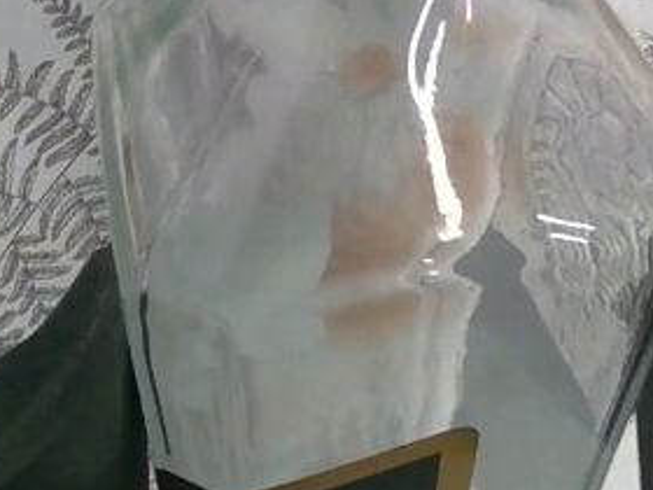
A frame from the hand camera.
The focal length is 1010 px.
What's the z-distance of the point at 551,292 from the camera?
10.3 centimetres.
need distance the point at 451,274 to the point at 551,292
1.2 centimetres.
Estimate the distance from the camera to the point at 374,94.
9.1 centimetres.
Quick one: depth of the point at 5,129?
27.5 centimetres.
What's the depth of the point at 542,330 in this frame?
10.7 centimetres.
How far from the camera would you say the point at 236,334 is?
9.9 centimetres.
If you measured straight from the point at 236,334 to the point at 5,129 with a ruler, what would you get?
19.6 centimetres.
